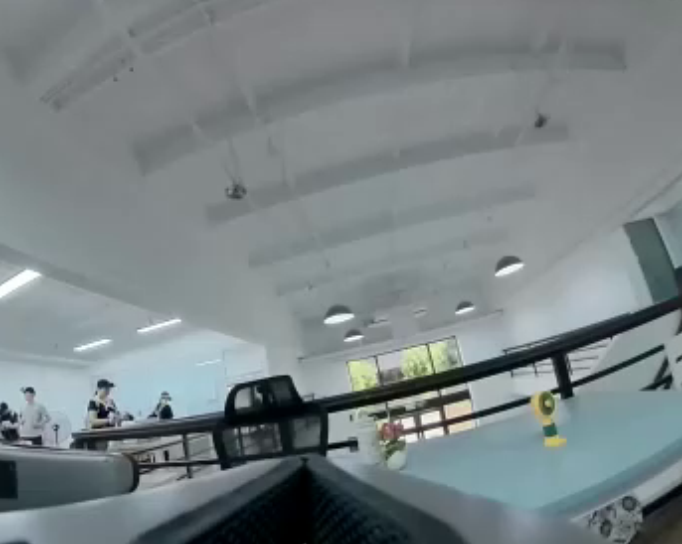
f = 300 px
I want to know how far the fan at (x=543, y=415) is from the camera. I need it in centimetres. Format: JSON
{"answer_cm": 68.7}

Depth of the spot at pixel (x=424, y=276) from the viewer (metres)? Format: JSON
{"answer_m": 6.858}

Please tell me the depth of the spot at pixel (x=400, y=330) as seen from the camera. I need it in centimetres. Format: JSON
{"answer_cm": 689.4}

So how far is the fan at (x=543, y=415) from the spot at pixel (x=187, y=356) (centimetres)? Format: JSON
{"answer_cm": 607.7}

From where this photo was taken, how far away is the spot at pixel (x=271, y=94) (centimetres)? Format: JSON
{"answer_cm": 253.8}

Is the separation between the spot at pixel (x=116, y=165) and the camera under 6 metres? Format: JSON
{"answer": true}

